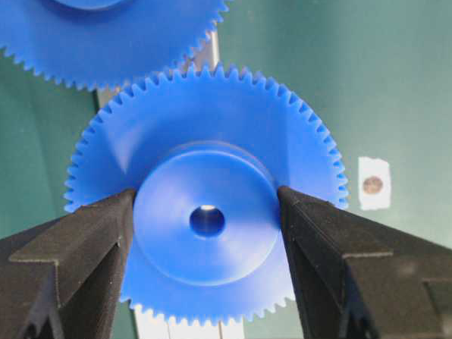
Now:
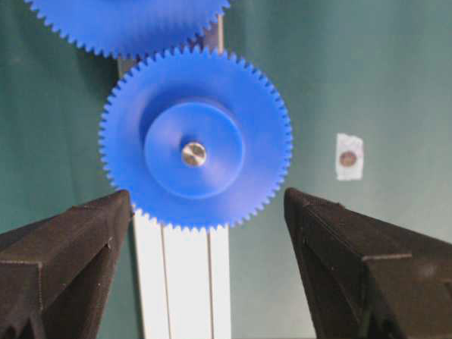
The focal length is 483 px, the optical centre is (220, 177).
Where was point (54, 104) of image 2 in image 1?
[31, 142]
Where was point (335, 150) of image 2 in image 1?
[358, 176]
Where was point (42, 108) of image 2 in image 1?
[18, 147]
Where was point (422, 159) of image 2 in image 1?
out of view
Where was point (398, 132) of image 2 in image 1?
[430, 152]
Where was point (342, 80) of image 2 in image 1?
[361, 96]
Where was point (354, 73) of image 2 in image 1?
[375, 88]
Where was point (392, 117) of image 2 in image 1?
[422, 135]
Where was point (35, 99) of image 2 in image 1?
[9, 138]
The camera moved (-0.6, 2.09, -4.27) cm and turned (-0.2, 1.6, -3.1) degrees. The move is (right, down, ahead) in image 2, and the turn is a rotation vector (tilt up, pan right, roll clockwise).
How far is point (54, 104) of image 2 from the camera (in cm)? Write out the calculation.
Match in image 1: (31, 142)
Lens distortion: small
Without the rotation = (31, 142) rotated by (0.2, -1.6, 3.1) degrees = (17, 129)
Shift in x = 17 - 54 = -37 px
Pixels from centre = 17 - 220 = -203 px
Depth = (focal length × move right - pixels from centre × move ahead) / shift = (483 × (-0.6) - (-203) × (-4.27)) / (-37) = (-289.8 - 866.81) / (-37) = -1156.61 / (-37) = 31.3 cm
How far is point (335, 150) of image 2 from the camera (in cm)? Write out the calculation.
Match in image 1: (358, 176)
Lens distortion: small
Without the rotation = (358, 176) rotated by (0.2, -1.6, 3.1) degrees = (343, 181)
Shift in y = 181 - 150 = 31 px
Pixels from centre = 181 - 177 = 4 px
Depth = (focal length × move down - pixels from centre × move ahead) / shift = (483 × 2.09 - 4 × (-4.27)) / 31 = (1009.47 - (-17.08)) / 31 = 1026.55 / 31 = 33.1 cm
